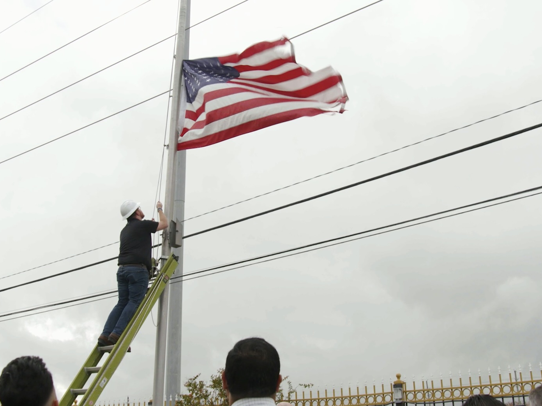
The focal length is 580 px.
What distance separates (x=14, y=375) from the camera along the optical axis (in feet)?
8.66

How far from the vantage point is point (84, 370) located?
6.23m

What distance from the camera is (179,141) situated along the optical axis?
805 cm

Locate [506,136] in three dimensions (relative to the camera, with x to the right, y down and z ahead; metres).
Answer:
(2.90, -0.83, 7.27)

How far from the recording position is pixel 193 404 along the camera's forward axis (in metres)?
10.8

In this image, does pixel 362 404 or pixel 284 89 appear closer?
pixel 284 89

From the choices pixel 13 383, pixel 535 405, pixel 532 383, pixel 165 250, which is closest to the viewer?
pixel 13 383

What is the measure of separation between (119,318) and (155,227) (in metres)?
1.19

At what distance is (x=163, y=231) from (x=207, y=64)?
263 cm

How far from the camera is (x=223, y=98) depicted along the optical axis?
8.06 m

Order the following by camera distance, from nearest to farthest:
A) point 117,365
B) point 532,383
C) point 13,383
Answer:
point 13,383 → point 117,365 → point 532,383

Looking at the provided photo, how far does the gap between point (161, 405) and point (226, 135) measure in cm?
361

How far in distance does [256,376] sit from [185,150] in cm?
584

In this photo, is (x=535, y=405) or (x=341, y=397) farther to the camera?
(x=341, y=397)

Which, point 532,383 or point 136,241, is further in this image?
point 532,383

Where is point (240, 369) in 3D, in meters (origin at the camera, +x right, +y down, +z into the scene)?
(-0.15, 0.83, 2.86)

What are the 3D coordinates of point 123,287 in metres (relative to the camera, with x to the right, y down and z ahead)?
(-1.78, 1.01, 6.88)

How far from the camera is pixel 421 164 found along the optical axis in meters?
7.75

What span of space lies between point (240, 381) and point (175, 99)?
6.04 m

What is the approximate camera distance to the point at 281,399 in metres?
11.6

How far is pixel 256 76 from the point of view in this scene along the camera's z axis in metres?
8.34

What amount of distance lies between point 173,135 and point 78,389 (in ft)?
11.7

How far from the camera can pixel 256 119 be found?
7.97m
